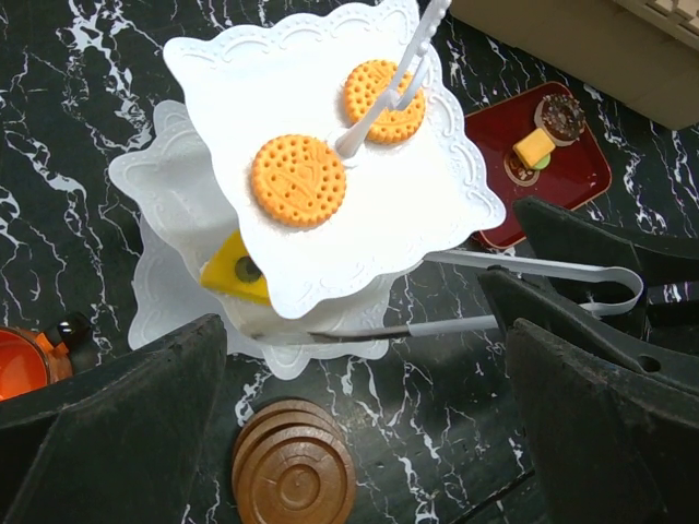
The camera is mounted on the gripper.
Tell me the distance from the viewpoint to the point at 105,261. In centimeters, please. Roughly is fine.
Approximately 45 cm.
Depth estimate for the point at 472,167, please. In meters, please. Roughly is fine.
It's 0.27 m away.
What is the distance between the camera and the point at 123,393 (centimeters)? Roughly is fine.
It's about 9 cm away.
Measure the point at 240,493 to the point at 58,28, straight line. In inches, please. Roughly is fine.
About 19 in, straight-line.
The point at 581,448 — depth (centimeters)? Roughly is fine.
That's 9 cm.
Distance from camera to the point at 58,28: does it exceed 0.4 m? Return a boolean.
True
